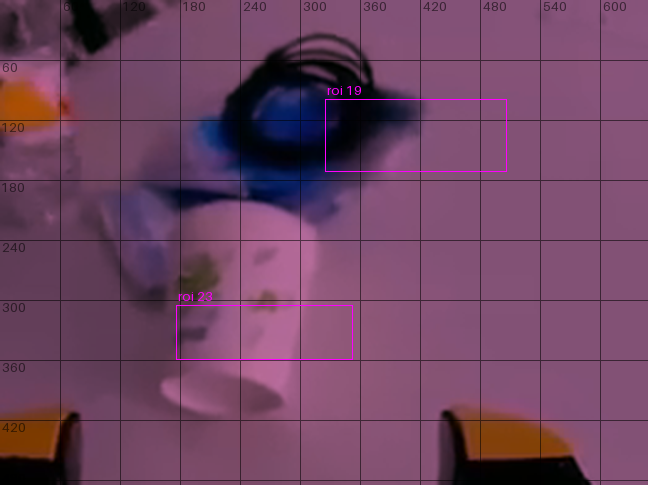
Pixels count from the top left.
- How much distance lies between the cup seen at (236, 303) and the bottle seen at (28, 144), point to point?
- Roughly 19.1 cm.
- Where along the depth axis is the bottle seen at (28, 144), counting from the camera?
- Roughly 29.1 cm.
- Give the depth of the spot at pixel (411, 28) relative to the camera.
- Roughly 47.0 cm.
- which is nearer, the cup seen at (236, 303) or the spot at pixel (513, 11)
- The cup seen at (236, 303).
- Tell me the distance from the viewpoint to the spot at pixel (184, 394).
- Roughly 21.8 cm.
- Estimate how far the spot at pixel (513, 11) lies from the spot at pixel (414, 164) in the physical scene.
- Roughly 26.6 cm.
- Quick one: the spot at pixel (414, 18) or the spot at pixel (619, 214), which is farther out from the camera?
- The spot at pixel (414, 18).
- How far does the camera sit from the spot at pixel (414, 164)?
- Roughly 33.5 cm.
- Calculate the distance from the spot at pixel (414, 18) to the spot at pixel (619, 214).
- Roughly 30.4 cm.
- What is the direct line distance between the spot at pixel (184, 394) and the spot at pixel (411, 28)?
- Roughly 39.8 cm.
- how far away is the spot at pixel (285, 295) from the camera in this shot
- Roughly 22.2 cm.
